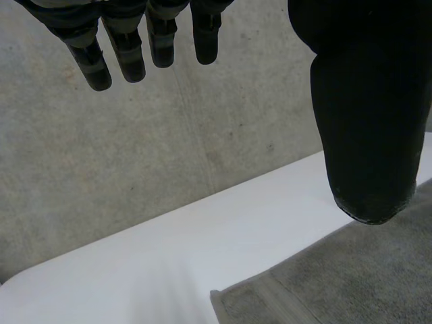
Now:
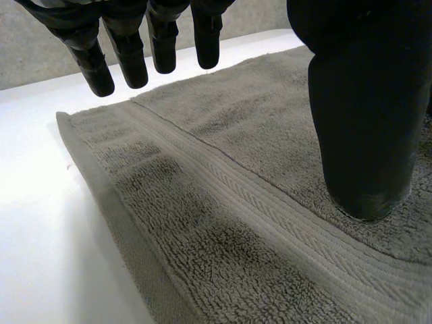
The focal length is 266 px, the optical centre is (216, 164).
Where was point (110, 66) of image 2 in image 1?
[223, 190]
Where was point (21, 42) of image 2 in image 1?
[158, 182]
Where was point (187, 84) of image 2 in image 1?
[323, 254]
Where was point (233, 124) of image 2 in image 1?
out of view
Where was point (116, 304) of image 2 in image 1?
out of view
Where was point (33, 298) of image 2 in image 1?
out of view
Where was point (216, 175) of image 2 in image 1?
out of view
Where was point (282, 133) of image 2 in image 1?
out of view
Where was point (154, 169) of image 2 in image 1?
out of view
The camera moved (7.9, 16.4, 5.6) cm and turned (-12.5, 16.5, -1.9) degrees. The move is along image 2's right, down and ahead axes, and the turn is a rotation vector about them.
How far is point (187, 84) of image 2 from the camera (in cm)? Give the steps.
Same point in image 1: (323, 254)
Lens distortion: small
Corrected for the turn = (323, 254) rotated by (12.5, -16.5, 1.9) degrees = (236, 191)
Parallax in y = 191 - 84 = 107 px
Pixels from centre = 191 - 164 = 27 px
Depth = (focal length · move down - pixels from centre · move ahead) / parallax = (266 · 16.4 - 27 · 5.6) / 107 = (4362.4 - 151.2) / 107 = 4211.2 / 107 = 39.4 cm
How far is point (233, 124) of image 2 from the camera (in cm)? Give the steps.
Same point in image 1: out of view, so can't triangulate
Estimated depth ≈ 26.4 cm
